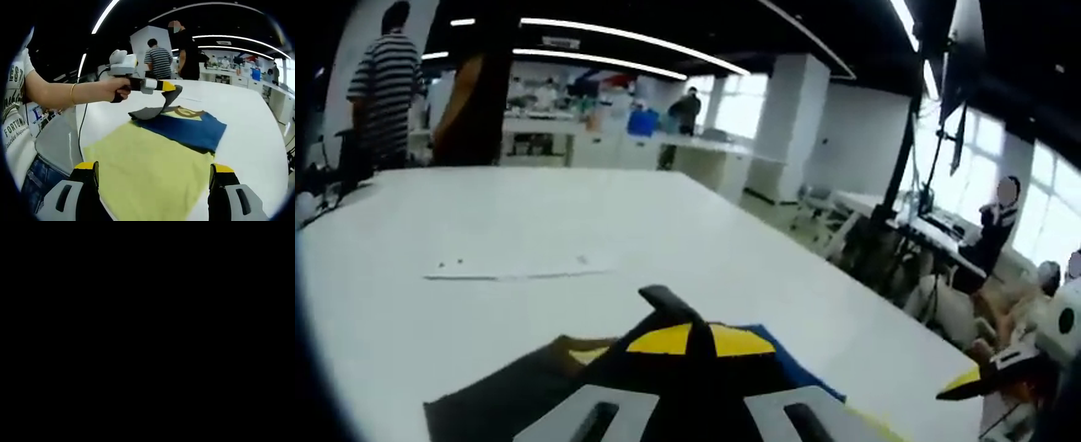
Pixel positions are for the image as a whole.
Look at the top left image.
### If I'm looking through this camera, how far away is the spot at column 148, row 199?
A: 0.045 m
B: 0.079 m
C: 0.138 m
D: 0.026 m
C: 0.138 m

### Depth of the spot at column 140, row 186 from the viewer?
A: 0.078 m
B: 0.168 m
B: 0.168 m

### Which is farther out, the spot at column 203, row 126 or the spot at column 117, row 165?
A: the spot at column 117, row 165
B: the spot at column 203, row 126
B: the spot at column 203, row 126

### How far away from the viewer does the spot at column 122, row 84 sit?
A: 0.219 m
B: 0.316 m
A: 0.219 m

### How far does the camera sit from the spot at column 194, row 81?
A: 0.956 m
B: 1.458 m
A: 0.956 m

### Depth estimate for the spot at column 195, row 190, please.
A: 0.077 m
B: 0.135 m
B: 0.135 m

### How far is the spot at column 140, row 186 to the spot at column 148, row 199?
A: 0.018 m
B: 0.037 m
B: 0.037 m

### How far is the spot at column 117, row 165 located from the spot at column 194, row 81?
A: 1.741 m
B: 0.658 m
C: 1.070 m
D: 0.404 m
C: 1.070 m

